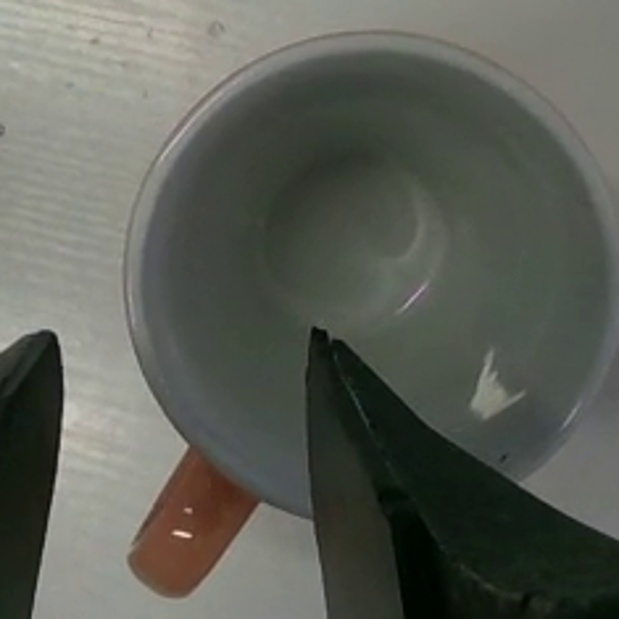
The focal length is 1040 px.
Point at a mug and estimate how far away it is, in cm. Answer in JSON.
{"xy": [372, 188], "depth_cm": 26.6}
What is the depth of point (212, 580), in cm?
27.9
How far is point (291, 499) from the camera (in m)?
0.172
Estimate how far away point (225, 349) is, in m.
0.195
